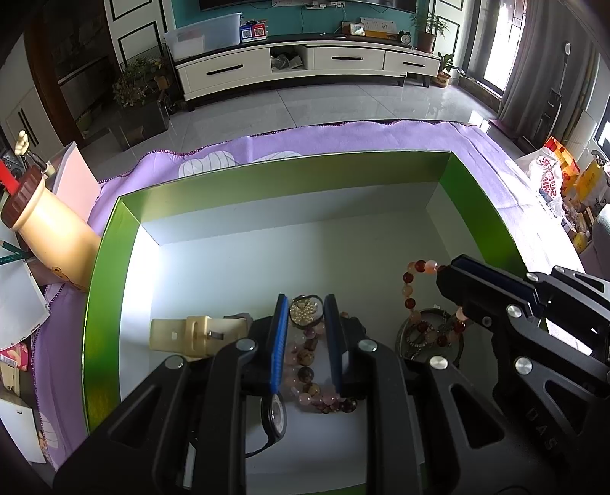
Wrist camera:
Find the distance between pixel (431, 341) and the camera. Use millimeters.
Estimated at 141 millimeters.

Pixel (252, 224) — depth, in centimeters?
Close to 19.8 centimeters.

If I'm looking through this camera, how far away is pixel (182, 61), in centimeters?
Pixel (182, 61) sits about 98.2 centimeters away.

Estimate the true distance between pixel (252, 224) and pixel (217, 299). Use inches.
My estimate is 2.7 inches.

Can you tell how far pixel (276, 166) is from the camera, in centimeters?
Pixel (276, 166) sits about 15.1 centimeters away.

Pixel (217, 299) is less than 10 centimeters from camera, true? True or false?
False.

